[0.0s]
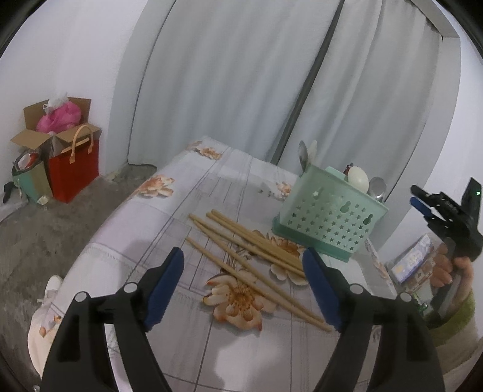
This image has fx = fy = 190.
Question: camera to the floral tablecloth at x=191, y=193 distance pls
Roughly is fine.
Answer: roughly 0.33 metres

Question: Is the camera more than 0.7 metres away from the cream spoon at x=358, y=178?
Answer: no

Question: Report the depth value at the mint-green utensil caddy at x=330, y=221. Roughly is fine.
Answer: roughly 0.29 metres

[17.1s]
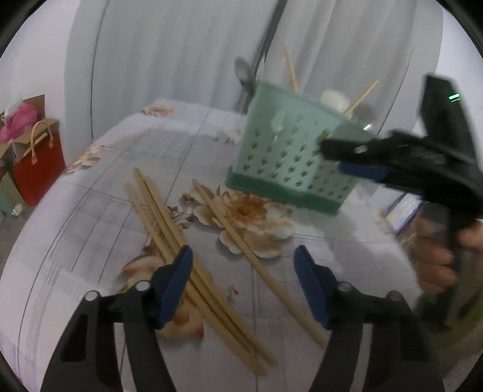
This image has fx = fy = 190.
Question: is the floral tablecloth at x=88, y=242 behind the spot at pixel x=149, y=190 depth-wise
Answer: no

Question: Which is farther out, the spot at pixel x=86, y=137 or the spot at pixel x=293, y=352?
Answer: the spot at pixel x=86, y=137

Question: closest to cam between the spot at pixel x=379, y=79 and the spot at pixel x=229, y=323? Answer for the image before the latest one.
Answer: the spot at pixel x=229, y=323

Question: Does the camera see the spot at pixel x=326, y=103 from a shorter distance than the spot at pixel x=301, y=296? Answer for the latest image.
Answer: no

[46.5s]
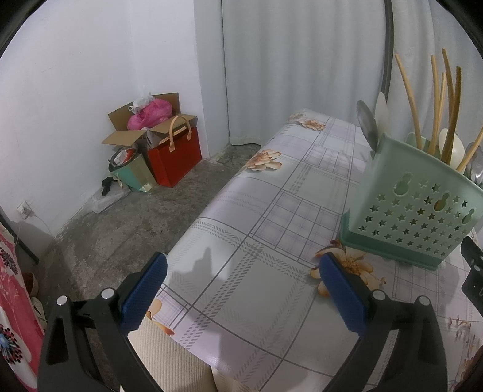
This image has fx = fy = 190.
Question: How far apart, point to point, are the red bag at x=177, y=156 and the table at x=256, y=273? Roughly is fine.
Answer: roughly 0.94 metres

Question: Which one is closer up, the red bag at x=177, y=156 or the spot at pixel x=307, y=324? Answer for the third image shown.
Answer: the spot at pixel x=307, y=324

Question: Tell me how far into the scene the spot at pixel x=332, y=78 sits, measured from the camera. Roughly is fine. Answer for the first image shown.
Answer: roughly 0.77 metres

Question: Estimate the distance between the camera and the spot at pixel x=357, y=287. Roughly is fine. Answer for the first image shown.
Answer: roughly 0.07 metres

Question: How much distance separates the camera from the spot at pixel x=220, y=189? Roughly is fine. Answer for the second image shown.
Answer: roughly 0.24 metres

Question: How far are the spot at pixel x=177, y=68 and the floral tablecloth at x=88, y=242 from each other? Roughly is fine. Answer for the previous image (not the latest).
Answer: roughly 0.95 metres

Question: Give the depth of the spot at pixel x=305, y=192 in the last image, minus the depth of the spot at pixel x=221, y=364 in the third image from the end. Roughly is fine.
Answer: 0.15 metres

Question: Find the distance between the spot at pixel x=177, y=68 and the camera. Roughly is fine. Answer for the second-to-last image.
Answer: roughly 0.75 metres

